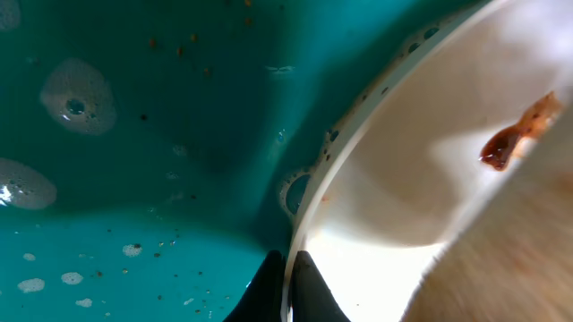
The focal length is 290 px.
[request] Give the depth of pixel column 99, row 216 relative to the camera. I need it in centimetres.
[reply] 8.5 cm
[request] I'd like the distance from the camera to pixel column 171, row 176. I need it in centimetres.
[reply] 8.4 cm
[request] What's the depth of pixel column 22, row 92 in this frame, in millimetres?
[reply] 66 mm
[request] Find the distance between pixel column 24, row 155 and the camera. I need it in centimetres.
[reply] 7.3 cm
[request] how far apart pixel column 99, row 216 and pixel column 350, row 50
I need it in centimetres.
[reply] 8.6 cm
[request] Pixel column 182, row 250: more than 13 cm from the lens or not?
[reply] Nope
